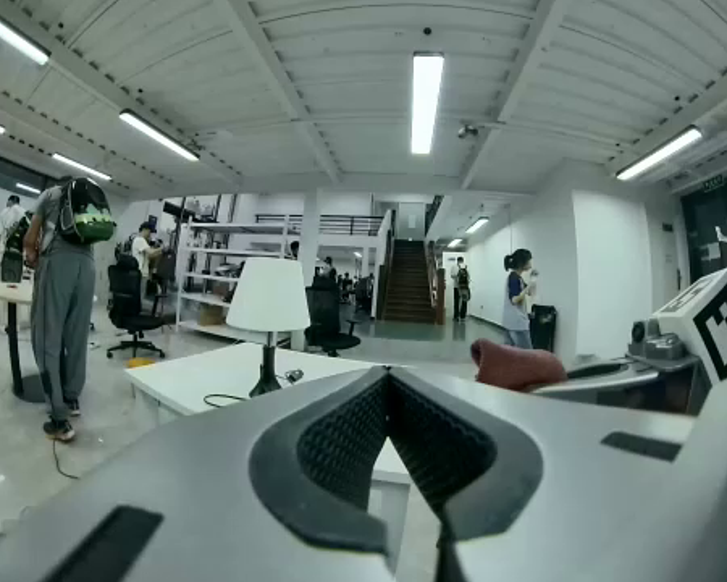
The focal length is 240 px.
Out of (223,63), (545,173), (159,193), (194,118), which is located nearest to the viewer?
(223,63)

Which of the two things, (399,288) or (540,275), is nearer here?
(540,275)

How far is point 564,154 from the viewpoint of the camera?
7.123 feet

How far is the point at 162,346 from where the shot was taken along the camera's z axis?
9.120ft

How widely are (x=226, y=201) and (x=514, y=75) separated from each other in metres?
6.12

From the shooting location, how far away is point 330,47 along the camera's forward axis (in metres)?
1.33

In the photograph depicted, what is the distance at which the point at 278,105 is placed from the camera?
2066mm

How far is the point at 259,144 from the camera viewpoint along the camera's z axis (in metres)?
2.85

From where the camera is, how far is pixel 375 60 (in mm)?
1434

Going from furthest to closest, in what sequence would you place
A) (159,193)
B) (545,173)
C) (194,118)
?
(159,193)
(545,173)
(194,118)

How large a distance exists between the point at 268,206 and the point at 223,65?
3.78 metres

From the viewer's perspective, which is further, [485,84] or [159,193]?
[159,193]

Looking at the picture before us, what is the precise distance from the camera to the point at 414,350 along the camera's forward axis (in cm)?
355.3

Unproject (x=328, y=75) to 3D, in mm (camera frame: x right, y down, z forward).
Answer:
(-343, -1863, 1633)

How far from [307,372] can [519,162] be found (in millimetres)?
3457

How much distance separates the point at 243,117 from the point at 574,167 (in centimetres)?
417.0

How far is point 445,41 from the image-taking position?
1150mm

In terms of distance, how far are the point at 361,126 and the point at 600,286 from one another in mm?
3420

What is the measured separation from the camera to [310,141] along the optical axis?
97.49 inches

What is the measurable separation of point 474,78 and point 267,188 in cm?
350.6

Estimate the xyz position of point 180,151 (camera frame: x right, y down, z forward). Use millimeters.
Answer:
(-2270, -1593, 2290)

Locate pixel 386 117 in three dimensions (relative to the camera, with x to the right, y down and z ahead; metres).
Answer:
(0.215, -1.731, 2.053)
